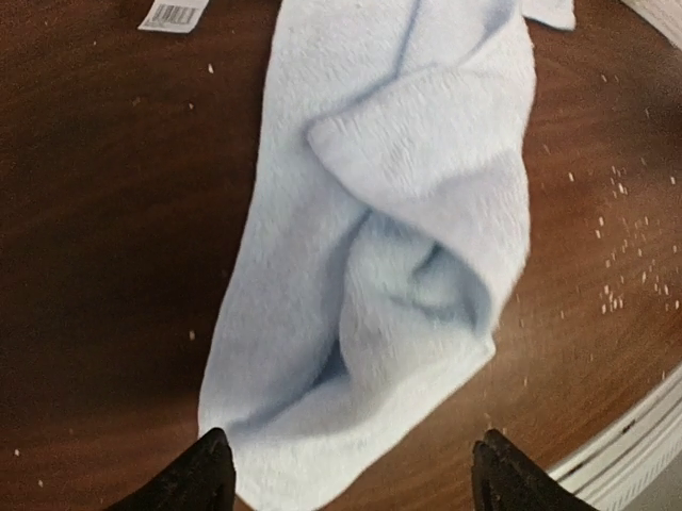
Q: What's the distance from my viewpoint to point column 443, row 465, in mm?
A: About 180mm.
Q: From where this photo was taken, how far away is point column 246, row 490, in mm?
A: About 150mm.
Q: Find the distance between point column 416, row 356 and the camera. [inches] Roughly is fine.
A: About 6in.
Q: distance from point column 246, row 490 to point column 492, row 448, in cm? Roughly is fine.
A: About 13cm.
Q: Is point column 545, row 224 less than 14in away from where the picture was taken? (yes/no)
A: Yes.
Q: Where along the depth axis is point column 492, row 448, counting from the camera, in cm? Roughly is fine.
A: About 8cm.
